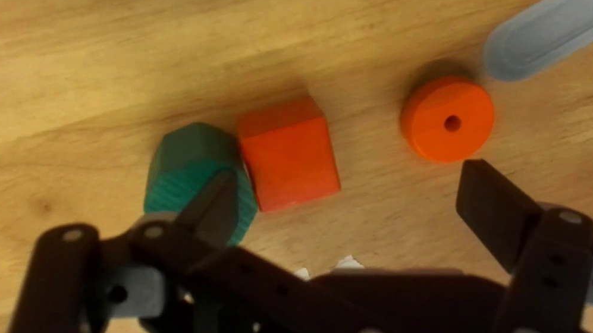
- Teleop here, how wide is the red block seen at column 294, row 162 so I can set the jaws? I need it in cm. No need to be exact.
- 3 centimetres
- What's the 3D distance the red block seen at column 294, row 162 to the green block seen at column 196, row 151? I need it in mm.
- 35 millimetres
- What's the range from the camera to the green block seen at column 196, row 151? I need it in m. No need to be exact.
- 0.15 metres
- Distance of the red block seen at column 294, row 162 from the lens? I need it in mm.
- 157 millimetres
